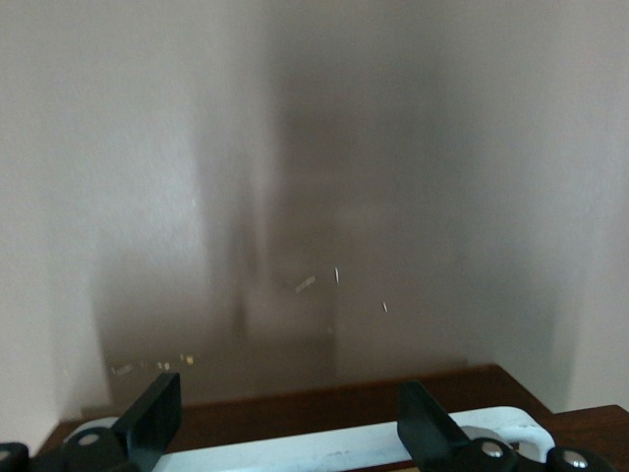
Prompt: Can you tell how far the white bar handle @ (324, 448) is from the camera?
Response: About 5.5 in.

Prompt: Camera-to-point at (604, 271) range?
Response: About 12.5 in.

Prompt: What depth would a depth sensor at the camera report for the point at (549, 186)?
Response: About 11.4 in.

Prompt: What's the z-distance of the point at (250, 104) from the camera?
Response: About 9.4 in.

Prompt: Check whether the distance from the camera to the point at (330, 327) is below 15 in.
Response: Yes.

Prompt: Along the viewing direction, how far away is the point at (108, 239)?
Response: About 9.6 in.

Prompt: Tell me the distance from the viewpoint to the point at (569, 221).
Response: About 11.8 in.

